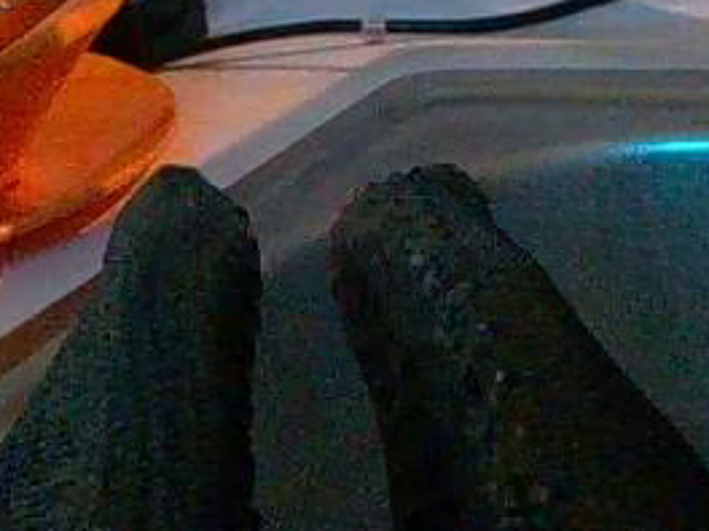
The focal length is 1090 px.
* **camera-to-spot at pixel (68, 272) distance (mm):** 298
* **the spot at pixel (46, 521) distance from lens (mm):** 63
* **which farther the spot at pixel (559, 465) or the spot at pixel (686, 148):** spot at pixel (686, 148)
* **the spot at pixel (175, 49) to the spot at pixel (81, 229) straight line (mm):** 179
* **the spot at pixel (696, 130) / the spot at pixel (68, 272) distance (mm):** 183
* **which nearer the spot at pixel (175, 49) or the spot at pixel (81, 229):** spot at pixel (81, 229)
